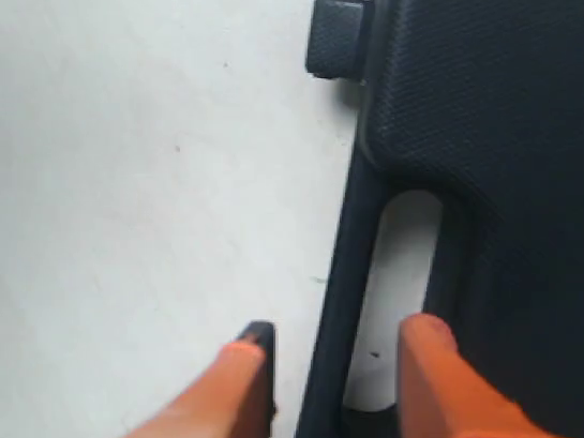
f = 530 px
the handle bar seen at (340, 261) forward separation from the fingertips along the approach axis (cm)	5
